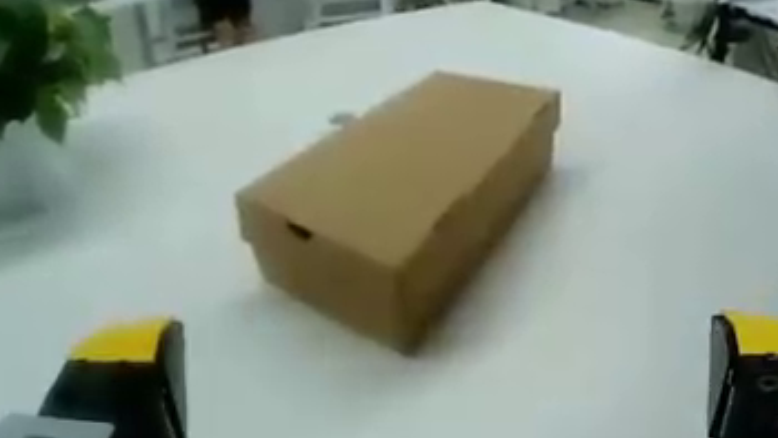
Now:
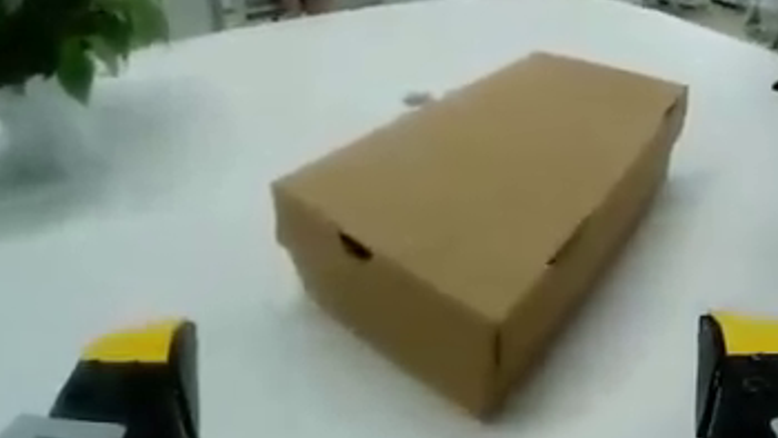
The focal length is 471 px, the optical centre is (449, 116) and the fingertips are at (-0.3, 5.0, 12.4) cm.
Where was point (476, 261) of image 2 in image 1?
[386, 229]
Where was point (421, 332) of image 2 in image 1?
[351, 289]
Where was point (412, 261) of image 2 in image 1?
[341, 235]
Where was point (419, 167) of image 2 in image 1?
[342, 172]
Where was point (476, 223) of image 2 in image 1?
[384, 207]
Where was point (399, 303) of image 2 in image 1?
[333, 270]
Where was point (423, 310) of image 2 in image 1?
[350, 269]
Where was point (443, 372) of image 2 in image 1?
[370, 321]
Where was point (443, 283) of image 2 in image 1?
[362, 247]
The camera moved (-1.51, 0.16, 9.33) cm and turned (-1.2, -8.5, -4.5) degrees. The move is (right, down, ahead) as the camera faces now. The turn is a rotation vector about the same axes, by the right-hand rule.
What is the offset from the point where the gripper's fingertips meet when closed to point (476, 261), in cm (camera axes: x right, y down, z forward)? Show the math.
In image 1: (386, 229)
Lens distortion: small
Corrected for the turn = (386, 229) rotated by (1.2, 8.5, 4.5) degrees = (448, 215)
Shift in y = 215 - 261 = -46 px
Pixels from centre = 215 - 116 = 99 px
Depth = (focal length · move down - pixels from centre · move ahead) / shift = (471 · 0.16 - 99 · 9.33) / (-46) = (75.36 - 923.67) / (-46) = -848.31 / (-46) = 18.4 cm
Right of the camera ≈ 1.1 cm
Down from the camera ≈ 5.9 cm
Offset = (right, down, depth) - fingertips = (1.1, 5.9, 18.4) - (-0.3, 5.0, 12.4) = (1.4, 0.9, 6.0) cm
Between the fingers? no
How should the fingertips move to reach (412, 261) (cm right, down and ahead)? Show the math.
In image 1: (341, 235)
Lens distortion: small
Corrected for the turn = (341, 235) rotated by (1.2, 8.5, 4.5) degrees = (405, 216)
Shift in y = 216 - 261 = -45 px
Pixels from centre = 216 - 116 = 100 px
Depth = (focal length · move down - pixels from centre · move ahead) / shift = (471 · 0.16 - 100 · 9.33) / (-45) = (75.36 - 933) / (-45) = -857.64 / (-45) = 19.1 cm
Right of the camera ≈ -1.5 cm
Down from the camera ≈ 6.1 cm
Offset = (right, down, depth) - fingertips = (-1.5, 6.1, 19.1) - (-0.3, 5.0, 12.4) = (-1.2, 1.1, 6.7) cm
Between the fingers? no
